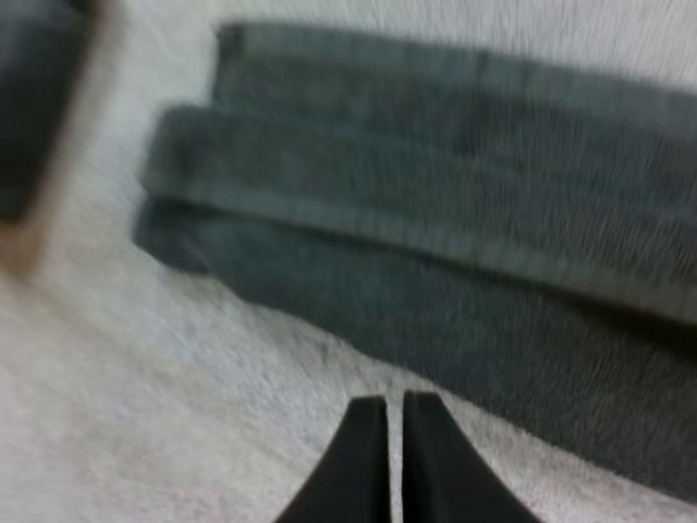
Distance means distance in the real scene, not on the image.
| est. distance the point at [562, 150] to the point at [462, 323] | 0.081 m. |
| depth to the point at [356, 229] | 0.303 m. |
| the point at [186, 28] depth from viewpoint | 0.357 m. |
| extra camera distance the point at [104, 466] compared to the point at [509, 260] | 0.078 m. |
